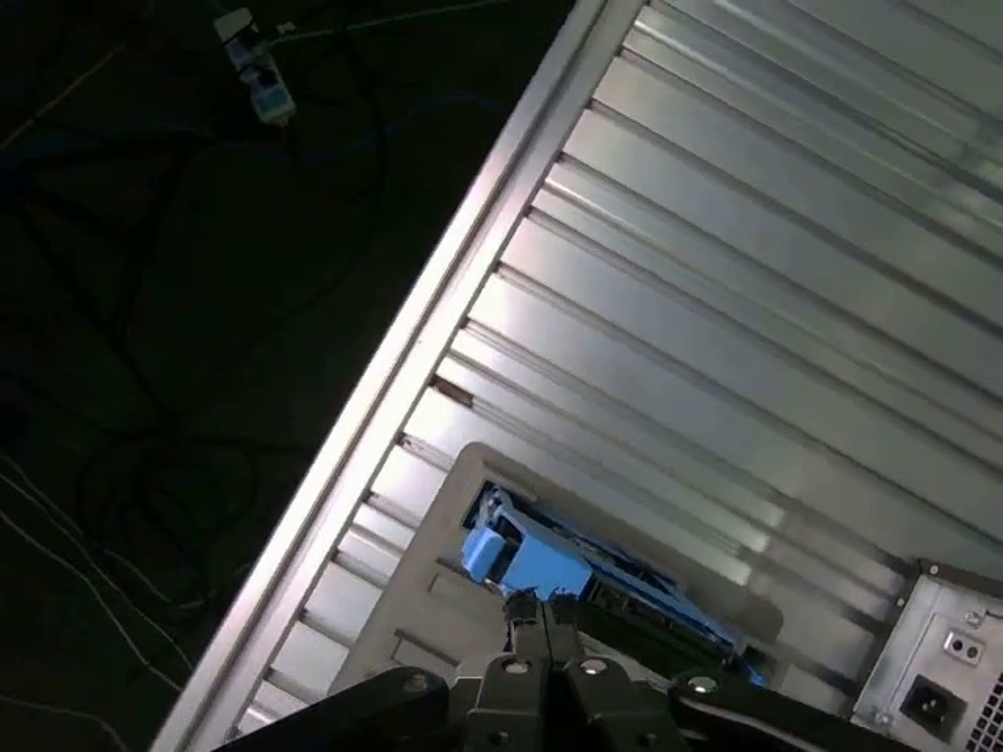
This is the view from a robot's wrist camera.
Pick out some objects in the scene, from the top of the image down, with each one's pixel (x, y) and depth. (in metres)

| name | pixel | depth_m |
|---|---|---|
| white power strip | [271, 101] | 1.172 |
| blue plastic device | [508, 549] | 0.215 |
| metal power supply | [936, 682] | 0.334 |

